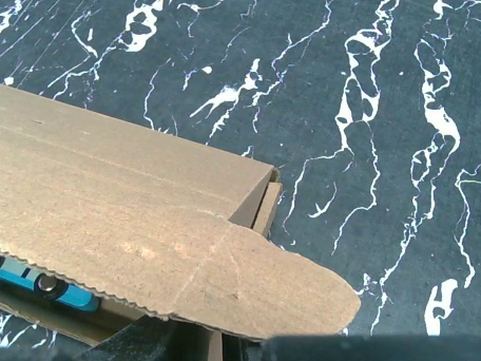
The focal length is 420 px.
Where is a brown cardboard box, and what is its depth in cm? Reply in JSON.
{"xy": [137, 214], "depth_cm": 10.3}
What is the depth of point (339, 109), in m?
0.270
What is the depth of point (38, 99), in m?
0.207
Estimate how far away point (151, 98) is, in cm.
27.5
